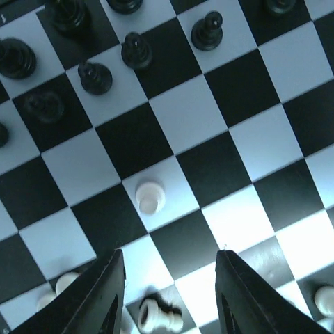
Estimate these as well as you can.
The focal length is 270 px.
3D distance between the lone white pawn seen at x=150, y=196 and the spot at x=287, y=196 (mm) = 75
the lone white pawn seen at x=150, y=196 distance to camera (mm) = 143
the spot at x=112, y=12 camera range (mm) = 136
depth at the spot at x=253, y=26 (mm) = 139
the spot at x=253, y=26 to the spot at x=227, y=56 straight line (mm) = 21
